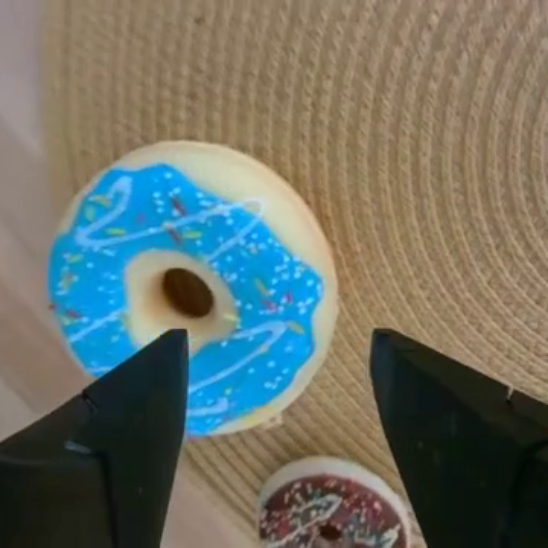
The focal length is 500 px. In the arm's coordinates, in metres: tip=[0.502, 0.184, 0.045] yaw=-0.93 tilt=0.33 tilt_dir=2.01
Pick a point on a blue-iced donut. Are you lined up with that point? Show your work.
Blue-iced donut: at (189, 289)
Where the gripper would land: (304, 330)
Error right in the image ≈ -0.036 m
Error up in the image ≈ 0.003 m
Image right, in the arm's axes = (cos(yaw), sin(yaw)) = (cos(-0.93), sin(-0.93)) = (0.598, -0.802)
Image up, in the arm's axes = (-sin(yaw), cos(yaw)) = (0.802, 0.598)
Move = error right × image right + error up × image up = -0.036 × (0.598, -0.802) + 0.003 × (0.802, 0.598) = (-0.019, 0.031) m
Goal = tip + move = (0.502, 0.184) + (-0.019, 0.031) = (0.483, 0.215) m
Length of the move = √((-0.019)² + 0.031²) = 0.036 m
Lined up (within 0.02 m)? 0.036 ≥ 0.02, so no
